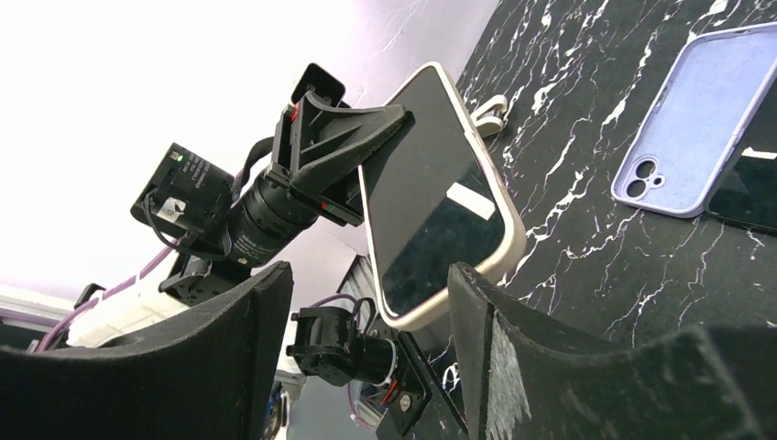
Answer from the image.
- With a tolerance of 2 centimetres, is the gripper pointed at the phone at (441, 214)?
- no
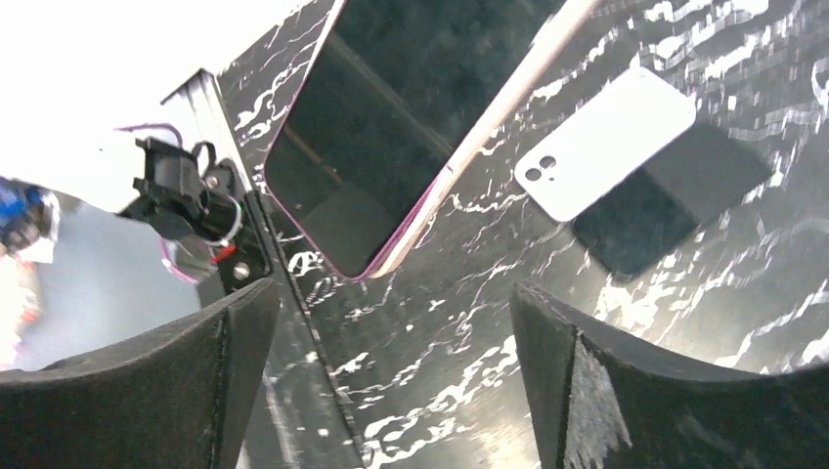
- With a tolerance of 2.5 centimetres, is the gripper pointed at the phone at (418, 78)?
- no
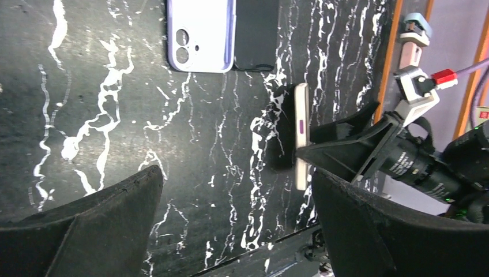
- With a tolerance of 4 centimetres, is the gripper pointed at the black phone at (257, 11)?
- yes
